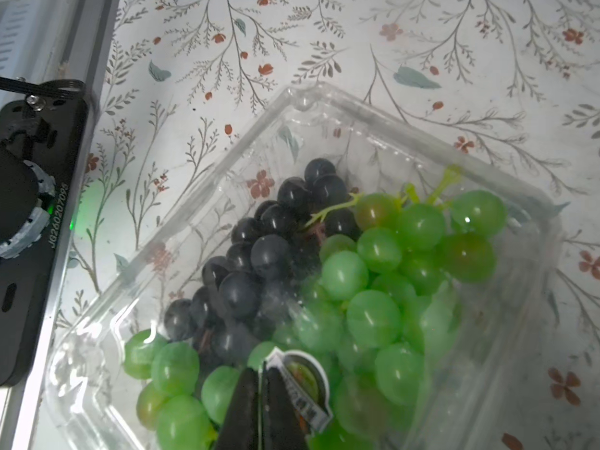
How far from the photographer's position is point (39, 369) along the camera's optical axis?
0.169 metres

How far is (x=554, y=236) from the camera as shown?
7.56 inches

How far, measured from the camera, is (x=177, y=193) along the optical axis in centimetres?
20.8

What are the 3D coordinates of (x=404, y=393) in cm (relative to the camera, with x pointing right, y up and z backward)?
(3.3, -5.2, -11.5)

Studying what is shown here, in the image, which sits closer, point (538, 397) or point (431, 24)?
point (538, 397)

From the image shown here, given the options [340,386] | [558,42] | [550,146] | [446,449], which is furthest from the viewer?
[558,42]

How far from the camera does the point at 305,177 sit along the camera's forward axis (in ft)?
0.569

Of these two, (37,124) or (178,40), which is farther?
(178,40)

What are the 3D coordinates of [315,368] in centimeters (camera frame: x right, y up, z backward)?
(0.4, -4.4, -11.3)

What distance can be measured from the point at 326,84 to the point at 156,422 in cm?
21.8

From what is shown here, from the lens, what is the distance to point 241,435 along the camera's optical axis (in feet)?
0.229

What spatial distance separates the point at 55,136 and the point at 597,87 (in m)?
0.381

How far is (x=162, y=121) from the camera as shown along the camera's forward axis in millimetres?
231

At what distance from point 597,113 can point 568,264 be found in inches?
4.10

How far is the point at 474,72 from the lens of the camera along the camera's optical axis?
240mm

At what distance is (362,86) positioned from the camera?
238mm

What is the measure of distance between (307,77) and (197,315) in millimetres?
184
